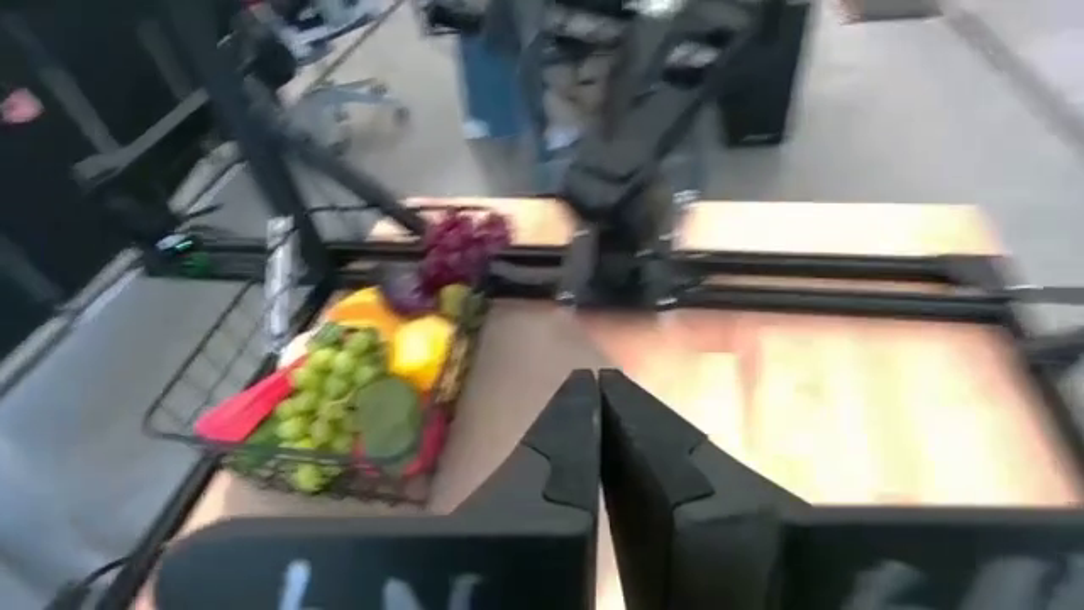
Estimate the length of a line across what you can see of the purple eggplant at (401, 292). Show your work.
Actual size ≈ 3.7 cm
Edges: (387, 302), (421, 280)
Apparent size = √((421 − 387)² + (302 − 280)²) = 40 px
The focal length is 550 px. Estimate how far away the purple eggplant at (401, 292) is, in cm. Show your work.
Distance = focal length × actual size ÷ apparent size = 550 × 3.7 ÷ 40 = 50.9 cm
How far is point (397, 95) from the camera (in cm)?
305.8
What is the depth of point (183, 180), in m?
2.709
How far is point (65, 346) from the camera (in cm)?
194.8
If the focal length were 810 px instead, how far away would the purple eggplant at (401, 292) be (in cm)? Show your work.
Distance = focal length × actual size ÷ apparent size = 810 × 3.7 ÷ 40 = 74.9 cm
